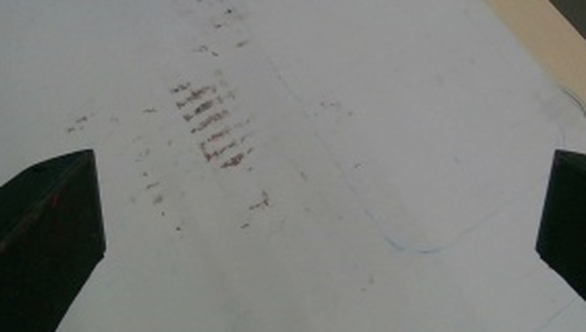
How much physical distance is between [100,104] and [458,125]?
0.851ft

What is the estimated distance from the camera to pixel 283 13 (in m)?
0.354

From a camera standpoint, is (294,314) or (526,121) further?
(526,121)

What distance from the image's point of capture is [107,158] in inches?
11.36

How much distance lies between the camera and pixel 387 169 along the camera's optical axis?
1.051 feet

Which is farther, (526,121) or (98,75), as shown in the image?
(526,121)

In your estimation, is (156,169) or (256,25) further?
(256,25)

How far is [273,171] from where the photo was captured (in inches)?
12.02

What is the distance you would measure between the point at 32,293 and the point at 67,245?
0.011m

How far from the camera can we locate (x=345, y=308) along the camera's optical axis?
0.925 feet

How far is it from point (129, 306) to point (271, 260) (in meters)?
0.086

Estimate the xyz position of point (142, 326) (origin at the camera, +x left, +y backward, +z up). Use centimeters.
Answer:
(8.6, -25.8, -9.1)

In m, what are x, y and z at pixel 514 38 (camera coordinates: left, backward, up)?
(-0.189, -0.385, 0.109)

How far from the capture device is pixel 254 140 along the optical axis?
1.019 ft

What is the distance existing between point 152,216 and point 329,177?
118 millimetres

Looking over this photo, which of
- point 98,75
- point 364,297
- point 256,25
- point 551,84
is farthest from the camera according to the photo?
point 551,84

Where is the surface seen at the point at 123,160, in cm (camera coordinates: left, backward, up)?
(11.0, -29.0, 0.4)

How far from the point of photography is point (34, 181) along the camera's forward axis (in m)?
0.077

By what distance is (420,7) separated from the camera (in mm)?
380

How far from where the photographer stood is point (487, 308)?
29.7cm

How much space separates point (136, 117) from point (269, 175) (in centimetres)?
9.9

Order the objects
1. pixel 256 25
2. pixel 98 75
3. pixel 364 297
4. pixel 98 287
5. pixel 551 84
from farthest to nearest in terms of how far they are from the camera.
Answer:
pixel 551 84, pixel 256 25, pixel 98 75, pixel 364 297, pixel 98 287

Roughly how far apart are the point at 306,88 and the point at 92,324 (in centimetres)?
20.7
